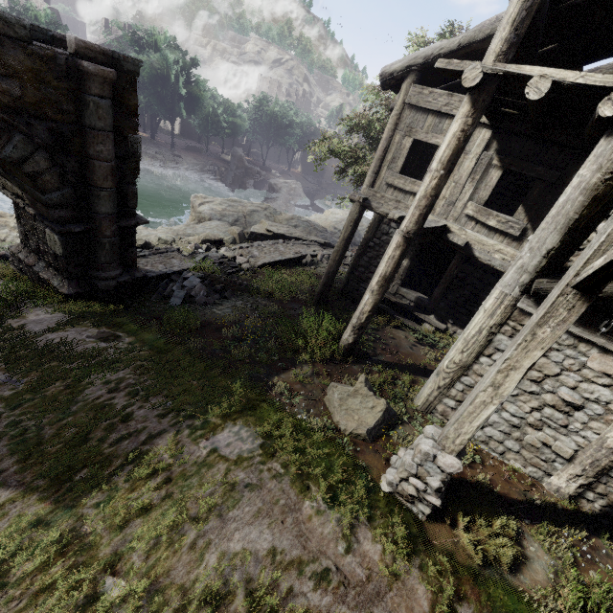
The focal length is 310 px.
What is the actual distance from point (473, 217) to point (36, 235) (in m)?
11.5

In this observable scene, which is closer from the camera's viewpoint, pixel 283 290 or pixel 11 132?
pixel 11 132

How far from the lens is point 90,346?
20.7ft

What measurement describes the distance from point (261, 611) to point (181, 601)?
82cm

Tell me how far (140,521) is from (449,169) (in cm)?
720

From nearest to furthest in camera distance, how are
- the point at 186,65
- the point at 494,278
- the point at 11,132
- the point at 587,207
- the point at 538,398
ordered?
the point at 587,207 < the point at 538,398 < the point at 11,132 < the point at 494,278 < the point at 186,65

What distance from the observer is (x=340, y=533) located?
398cm

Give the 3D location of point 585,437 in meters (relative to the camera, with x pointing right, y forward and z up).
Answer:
(4.73, 5.19, -2.21)

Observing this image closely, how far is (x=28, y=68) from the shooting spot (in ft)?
18.6

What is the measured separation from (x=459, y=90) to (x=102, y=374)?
11.7 metres

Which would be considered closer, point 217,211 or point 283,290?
point 283,290

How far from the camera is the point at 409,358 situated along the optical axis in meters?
8.96

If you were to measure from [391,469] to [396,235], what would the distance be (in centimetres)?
451

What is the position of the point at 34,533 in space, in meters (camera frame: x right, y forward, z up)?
(-2.99, 3.36, -2.49)

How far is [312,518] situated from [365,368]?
423 centimetres

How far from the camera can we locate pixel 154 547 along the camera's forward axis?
348 centimetres

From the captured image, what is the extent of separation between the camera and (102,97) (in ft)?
21.5

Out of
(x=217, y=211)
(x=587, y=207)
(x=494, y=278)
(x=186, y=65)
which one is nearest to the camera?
(x=587, y=207)

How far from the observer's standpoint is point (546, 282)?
4762 mm

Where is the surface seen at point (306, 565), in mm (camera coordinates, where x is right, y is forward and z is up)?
(6, 3617, -3058)

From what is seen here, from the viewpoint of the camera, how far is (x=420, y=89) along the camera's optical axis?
7.73 meters

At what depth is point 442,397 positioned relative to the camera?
649 centimetres

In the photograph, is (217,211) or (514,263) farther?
(217,211)
